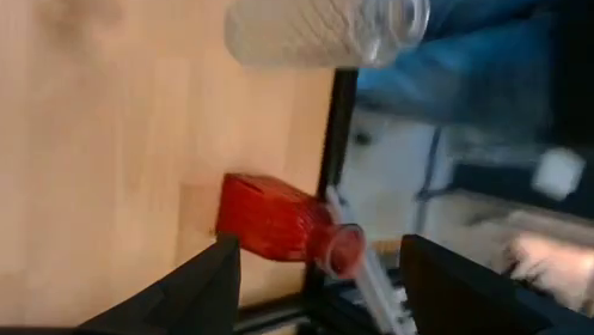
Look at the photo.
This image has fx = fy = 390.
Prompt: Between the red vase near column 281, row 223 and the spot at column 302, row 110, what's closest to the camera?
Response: red vase near column 281, row 223

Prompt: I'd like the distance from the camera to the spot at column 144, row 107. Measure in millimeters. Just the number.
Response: 259

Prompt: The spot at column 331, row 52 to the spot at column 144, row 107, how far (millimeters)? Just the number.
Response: 130

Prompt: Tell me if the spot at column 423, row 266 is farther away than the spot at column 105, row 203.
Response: No.

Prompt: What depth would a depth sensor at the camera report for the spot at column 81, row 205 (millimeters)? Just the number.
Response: 243

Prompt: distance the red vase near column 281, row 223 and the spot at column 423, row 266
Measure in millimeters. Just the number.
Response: 185

